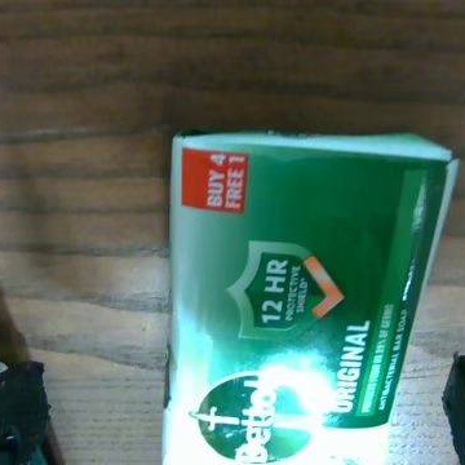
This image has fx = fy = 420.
Before grasping the green soap packet located at (309, 212), what lateral and vertical alignment move is needed (inches)?
0.6in right, then 1.6in up.

In this picture, how far from the camera is the green soap packet located at (309, 212) (inches)?
3.1in.

